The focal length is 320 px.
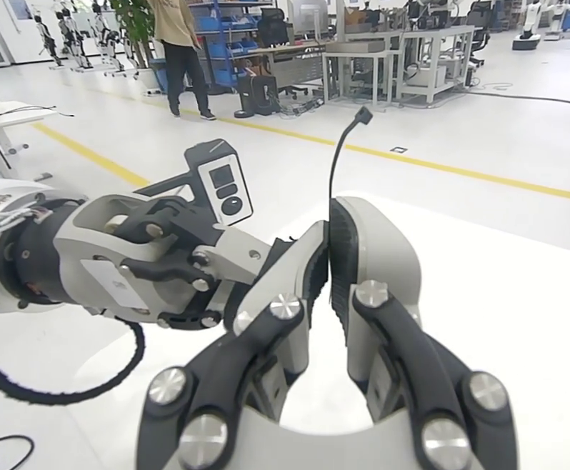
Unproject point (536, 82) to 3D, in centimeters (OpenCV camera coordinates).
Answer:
(339.0, -205.3, 373.7)

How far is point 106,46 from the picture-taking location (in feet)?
19.440

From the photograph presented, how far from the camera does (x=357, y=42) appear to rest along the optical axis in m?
3.670

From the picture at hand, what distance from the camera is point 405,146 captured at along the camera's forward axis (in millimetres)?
2657

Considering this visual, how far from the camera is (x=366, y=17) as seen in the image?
376.0 centimetres

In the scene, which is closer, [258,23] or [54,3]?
[258,23]

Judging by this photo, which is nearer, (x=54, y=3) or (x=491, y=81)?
(x=491, y=81)

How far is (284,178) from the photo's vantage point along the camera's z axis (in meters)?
2.393

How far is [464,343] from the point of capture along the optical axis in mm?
366

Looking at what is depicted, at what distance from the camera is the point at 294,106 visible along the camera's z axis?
381.6 centimetres

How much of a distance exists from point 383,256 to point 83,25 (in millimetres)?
7695

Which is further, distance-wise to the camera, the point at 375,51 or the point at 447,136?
the point at 375,51

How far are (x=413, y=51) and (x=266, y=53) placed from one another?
1.796 meters

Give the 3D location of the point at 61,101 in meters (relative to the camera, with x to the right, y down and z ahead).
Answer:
(-3.109, -1.926, 4.906)

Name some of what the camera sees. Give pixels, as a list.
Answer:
- black tie [363,116]

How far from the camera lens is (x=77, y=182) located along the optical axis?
266.2 cm

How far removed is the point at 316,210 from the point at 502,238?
14.03 inches

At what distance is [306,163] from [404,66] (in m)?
2.286
